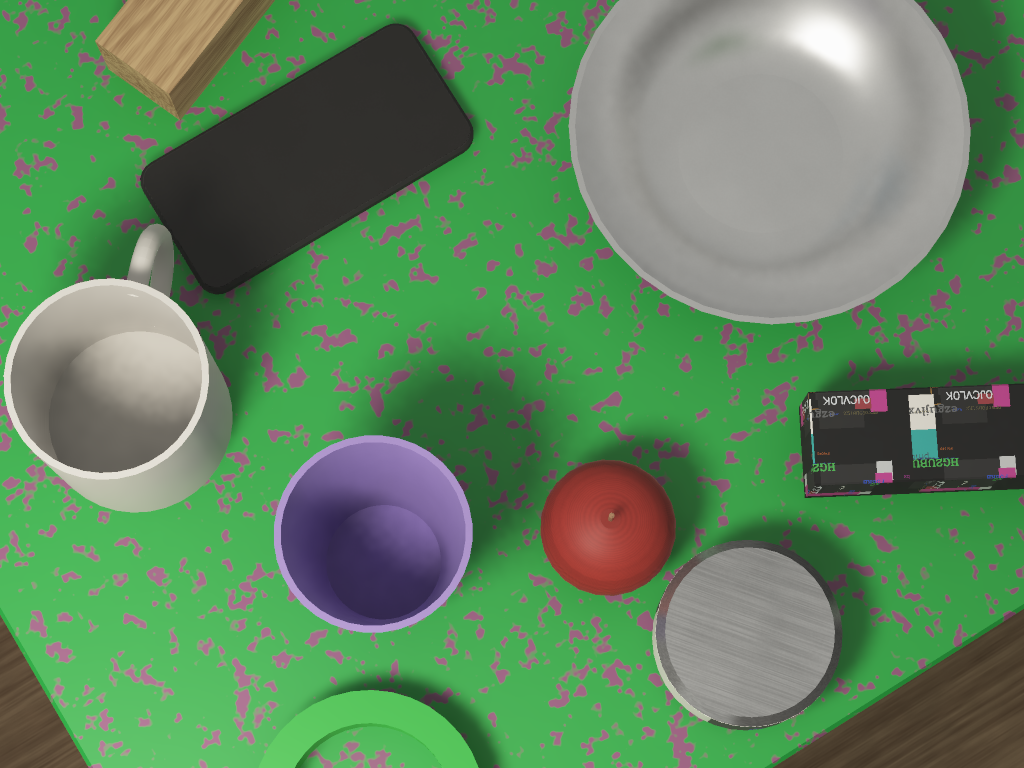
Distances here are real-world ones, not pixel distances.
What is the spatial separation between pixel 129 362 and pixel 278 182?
112mm

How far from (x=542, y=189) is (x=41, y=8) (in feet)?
0.86

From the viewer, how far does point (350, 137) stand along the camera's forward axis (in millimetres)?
1208

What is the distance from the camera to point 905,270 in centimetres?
115.9

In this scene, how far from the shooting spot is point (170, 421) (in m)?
1.19

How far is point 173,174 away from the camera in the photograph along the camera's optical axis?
3.951 feet

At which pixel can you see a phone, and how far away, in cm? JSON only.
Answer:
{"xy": [306, 158], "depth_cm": 120.6}

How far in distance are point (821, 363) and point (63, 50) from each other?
398 mm

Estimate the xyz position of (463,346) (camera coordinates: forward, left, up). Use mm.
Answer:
(1197, 23, 18)

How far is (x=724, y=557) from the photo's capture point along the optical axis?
1.14 m

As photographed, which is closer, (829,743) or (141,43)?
(141,43)

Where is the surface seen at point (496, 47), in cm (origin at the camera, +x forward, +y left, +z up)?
(122.6, 0.8, 16.5)

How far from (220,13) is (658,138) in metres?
0.22

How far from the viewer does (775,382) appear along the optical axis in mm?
1194

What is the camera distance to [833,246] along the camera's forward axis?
1.20 m

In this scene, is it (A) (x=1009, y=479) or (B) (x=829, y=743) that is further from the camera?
(B) (x=829, y=743)

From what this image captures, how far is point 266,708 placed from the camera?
3.815 ft

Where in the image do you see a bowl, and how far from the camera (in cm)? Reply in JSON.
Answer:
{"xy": [770, 149], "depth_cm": 121.2}
